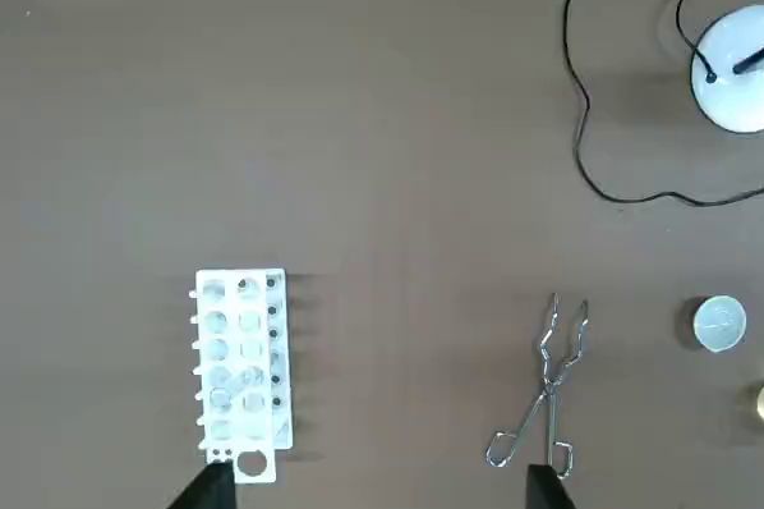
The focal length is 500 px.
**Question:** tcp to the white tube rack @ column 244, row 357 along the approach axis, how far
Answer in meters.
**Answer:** 0.343

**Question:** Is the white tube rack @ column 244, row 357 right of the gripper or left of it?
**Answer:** left

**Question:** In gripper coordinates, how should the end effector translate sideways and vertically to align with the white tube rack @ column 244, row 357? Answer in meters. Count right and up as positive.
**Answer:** (-0.167, -0.041)

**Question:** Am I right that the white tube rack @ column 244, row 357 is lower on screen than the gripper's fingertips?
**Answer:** no

